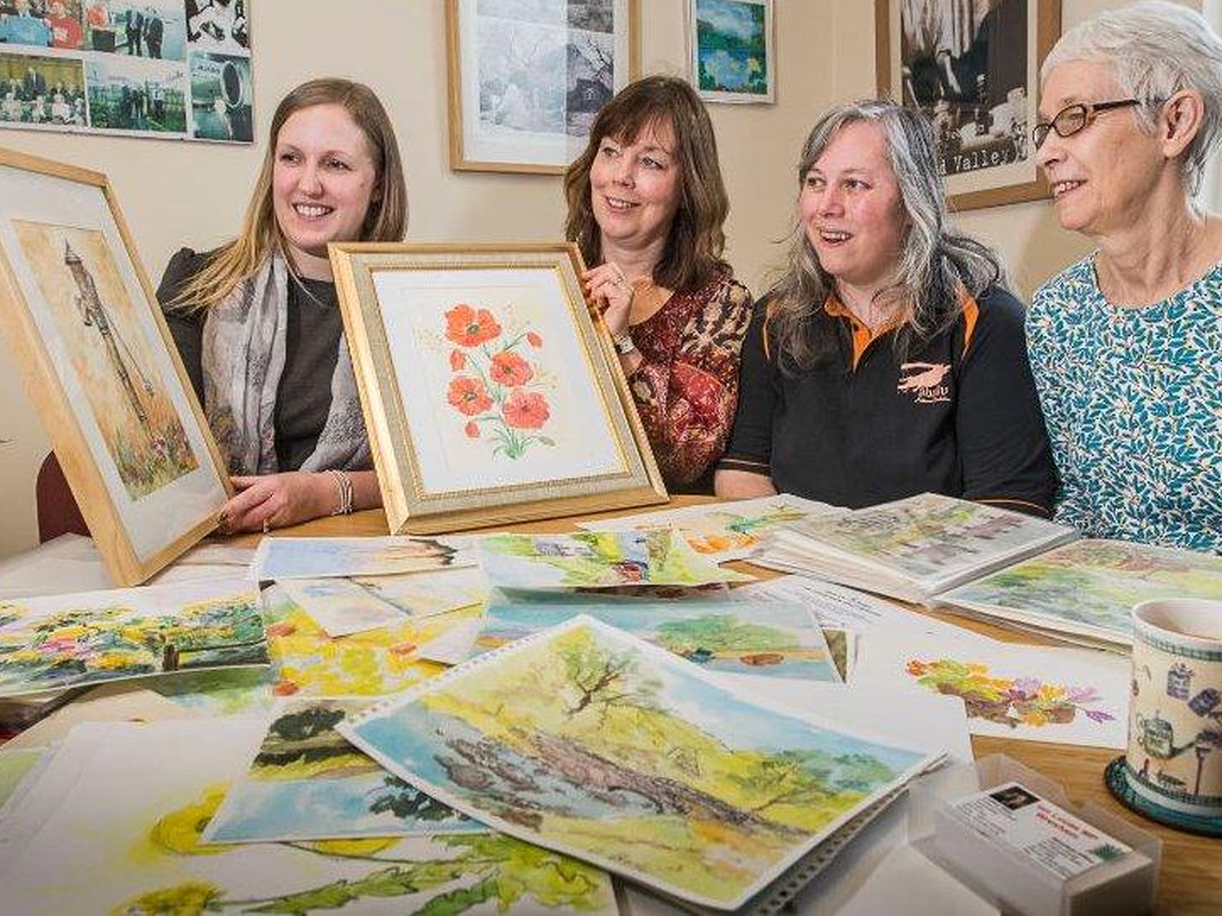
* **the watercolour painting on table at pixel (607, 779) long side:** 0.364 m
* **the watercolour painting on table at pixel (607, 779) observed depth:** 0.735 m
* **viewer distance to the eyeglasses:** 1.392 m
